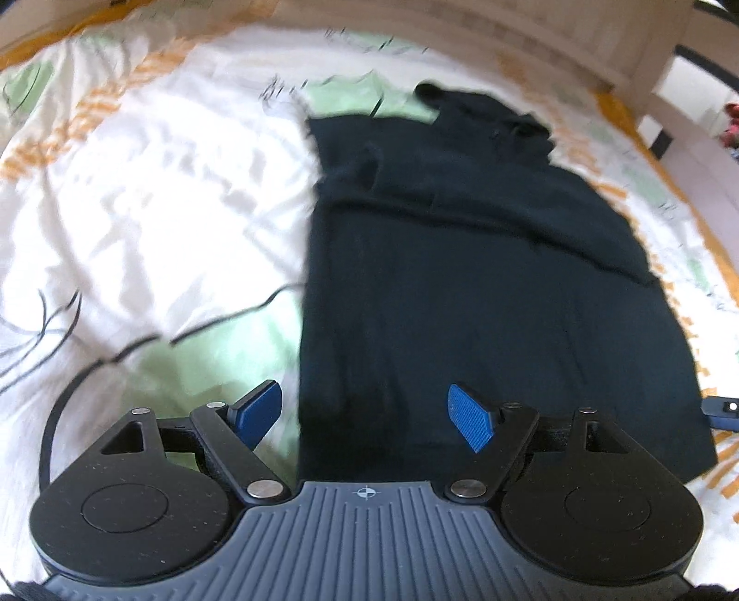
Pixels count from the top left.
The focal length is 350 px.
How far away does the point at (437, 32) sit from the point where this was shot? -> Around 85.0 cm
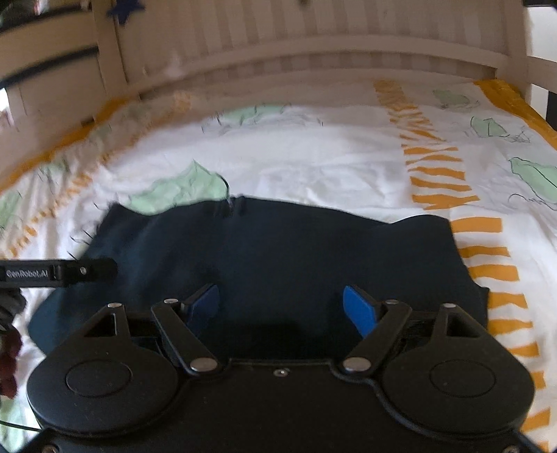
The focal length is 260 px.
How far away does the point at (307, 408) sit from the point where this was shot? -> Around 4.3 cm
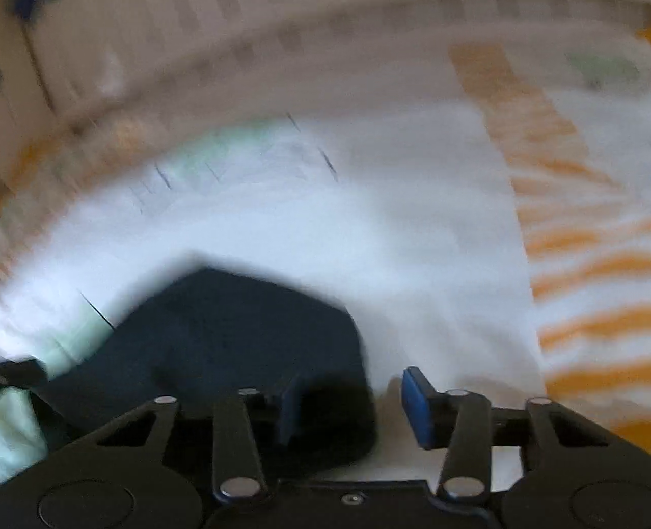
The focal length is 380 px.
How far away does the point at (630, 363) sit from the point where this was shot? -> Around 12.8 cm
